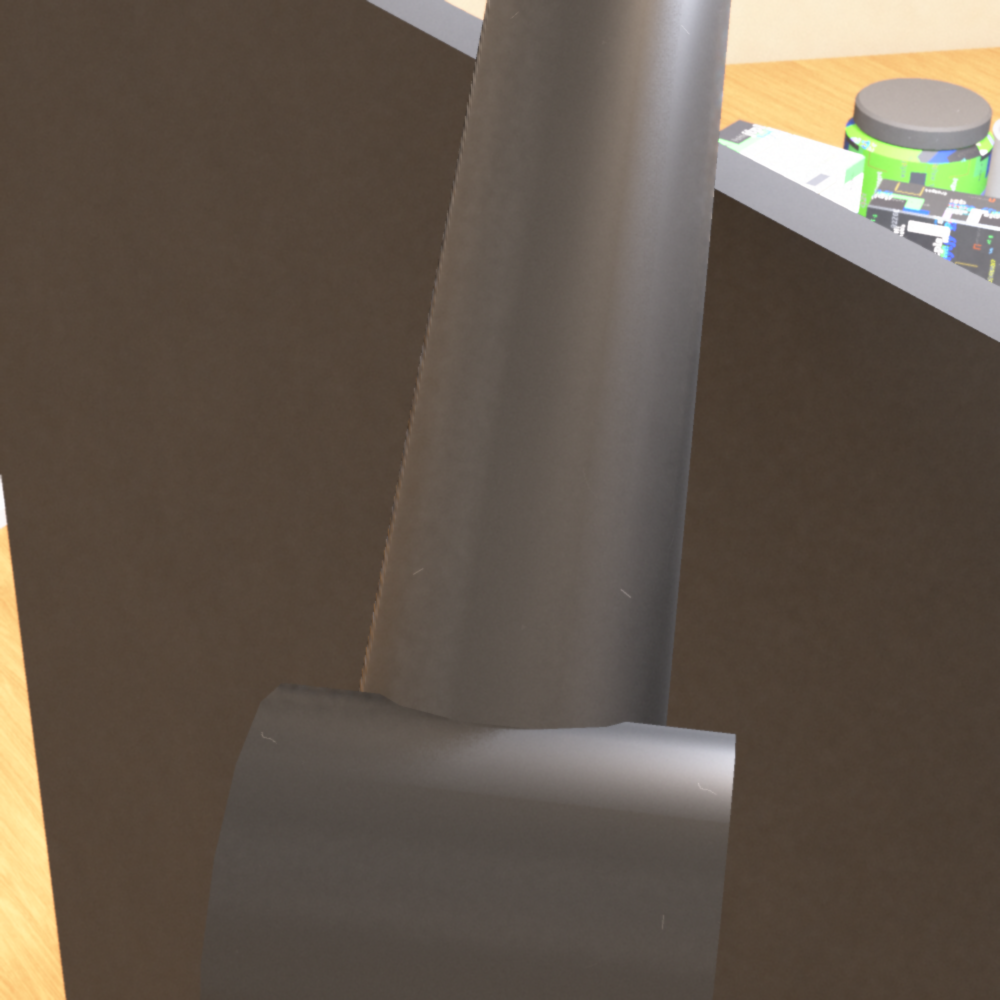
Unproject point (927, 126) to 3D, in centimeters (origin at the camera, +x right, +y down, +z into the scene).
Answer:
(24.8, -21.7, 119.8)

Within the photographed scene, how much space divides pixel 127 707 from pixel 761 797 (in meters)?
0.487

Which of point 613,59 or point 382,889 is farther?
point 613,59

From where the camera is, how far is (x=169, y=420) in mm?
843

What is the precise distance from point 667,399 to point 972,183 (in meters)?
0.868

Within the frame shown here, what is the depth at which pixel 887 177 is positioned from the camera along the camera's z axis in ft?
3.990

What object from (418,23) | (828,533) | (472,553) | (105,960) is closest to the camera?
(472,553)

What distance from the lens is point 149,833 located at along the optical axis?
102.5cm

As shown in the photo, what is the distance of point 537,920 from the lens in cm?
32.6

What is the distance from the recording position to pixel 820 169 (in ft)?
3.328

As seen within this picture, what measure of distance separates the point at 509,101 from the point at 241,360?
0.343m

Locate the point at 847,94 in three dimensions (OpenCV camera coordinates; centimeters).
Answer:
(66.2, -77.2, 393.2)

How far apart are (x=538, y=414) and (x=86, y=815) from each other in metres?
0.770

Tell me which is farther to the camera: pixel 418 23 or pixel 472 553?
pixel 418 23

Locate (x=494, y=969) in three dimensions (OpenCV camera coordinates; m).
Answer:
(-0.001, 0.074, 0.325)

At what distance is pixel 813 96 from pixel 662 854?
3.727 m

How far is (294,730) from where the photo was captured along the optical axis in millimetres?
348

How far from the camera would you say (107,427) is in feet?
2.962

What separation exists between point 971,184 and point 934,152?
0.034m

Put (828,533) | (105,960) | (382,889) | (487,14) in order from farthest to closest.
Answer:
(105,960) → (828,533) → (487,14) → (382,889)

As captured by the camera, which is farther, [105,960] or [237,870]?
[105,960]

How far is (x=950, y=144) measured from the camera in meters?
1.202

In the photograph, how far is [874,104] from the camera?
1.224 m
